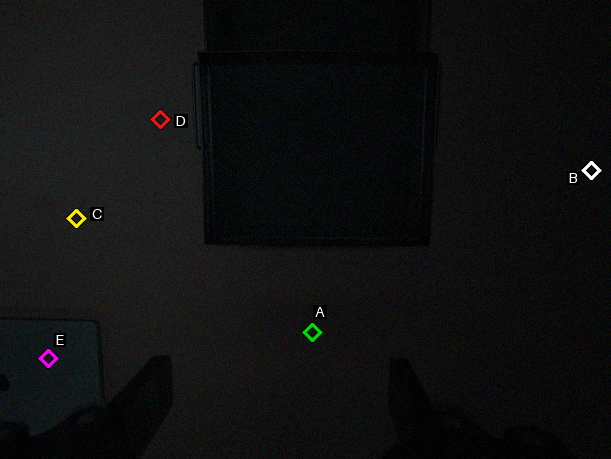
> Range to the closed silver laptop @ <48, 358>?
~57.6 centimetres
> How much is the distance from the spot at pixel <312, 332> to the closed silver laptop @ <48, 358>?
~41.7 centimetres
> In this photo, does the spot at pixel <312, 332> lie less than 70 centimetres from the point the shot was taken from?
Yes
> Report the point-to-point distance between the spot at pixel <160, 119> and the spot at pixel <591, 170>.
~63.6 centimetres
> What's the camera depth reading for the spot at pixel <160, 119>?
~53.0 centimetres
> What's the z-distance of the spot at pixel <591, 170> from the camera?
~54.2 centimetres
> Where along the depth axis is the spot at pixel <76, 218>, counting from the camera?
~55.0 centimetres
